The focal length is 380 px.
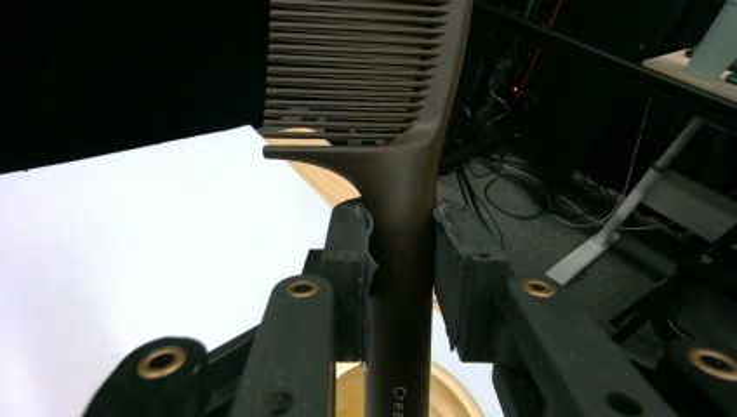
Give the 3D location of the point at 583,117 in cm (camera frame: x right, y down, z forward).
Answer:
(76.8, -32.3, 134.0)

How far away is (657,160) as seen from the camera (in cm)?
117.9

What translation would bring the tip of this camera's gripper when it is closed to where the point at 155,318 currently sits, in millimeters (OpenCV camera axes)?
(-172, 79, 176)

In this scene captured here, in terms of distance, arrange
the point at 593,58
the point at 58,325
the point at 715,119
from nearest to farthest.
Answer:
1. the point at 58,325
2. the point at 715,119
3. the point at 593,58

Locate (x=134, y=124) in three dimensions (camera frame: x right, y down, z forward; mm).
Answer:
(-355, -127, 572)

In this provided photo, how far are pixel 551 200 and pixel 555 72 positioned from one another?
51.4 centimetres

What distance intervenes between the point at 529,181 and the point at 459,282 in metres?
1.80

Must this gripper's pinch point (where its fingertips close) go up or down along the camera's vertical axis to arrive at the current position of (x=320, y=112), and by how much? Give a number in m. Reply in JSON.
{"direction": "up", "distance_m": 0.027}

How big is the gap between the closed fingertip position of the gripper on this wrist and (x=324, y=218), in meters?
0.30

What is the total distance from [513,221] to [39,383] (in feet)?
4.85

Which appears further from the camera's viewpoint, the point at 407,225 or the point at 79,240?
the point at 79,240

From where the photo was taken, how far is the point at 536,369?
0.182 feet

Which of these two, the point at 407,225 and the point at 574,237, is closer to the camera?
the point at 407,225

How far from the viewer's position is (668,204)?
1.24 m

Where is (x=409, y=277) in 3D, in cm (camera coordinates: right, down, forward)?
(1.0, 1.6, 8.8)

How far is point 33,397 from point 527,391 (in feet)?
1.01

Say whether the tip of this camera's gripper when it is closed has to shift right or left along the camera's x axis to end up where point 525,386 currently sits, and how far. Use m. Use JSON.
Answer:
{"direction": "right", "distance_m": 0.018}

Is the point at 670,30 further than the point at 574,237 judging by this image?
No

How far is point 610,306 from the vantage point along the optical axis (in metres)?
1.23

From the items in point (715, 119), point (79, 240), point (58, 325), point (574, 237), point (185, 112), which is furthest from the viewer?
point (574, 237)

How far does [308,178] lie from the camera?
0.46 meters

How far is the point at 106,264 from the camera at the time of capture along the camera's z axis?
0.32 meters

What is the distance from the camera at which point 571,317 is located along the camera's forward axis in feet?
0.20

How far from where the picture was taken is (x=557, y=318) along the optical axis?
61 millimetres

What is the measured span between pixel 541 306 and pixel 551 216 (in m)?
1.66

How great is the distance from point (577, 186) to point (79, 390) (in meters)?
1.88

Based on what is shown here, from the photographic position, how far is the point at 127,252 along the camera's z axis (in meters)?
0.33
